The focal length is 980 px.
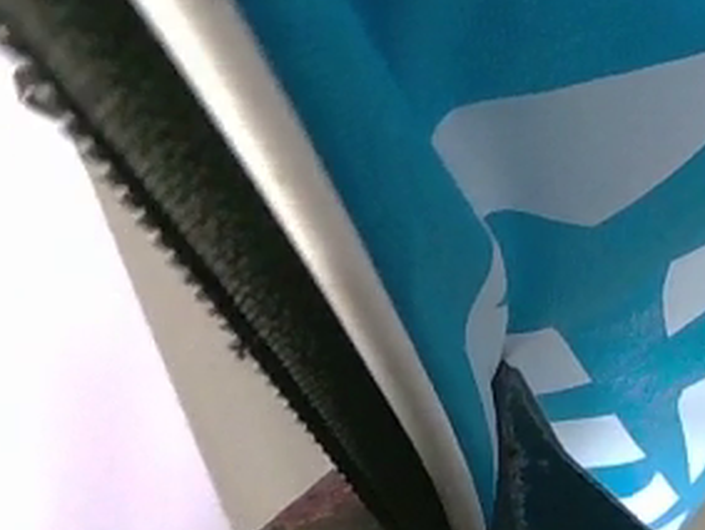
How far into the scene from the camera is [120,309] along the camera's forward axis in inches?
36.82

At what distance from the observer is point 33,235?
0.905 meters

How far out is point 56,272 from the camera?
2.991ft

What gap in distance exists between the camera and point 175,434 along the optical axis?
95.3 centimetres

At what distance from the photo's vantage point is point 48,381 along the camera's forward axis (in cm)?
90.5

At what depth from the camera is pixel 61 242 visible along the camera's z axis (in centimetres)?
91.5

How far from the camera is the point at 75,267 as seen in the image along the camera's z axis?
0.919 metres

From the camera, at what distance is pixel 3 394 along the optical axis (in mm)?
889
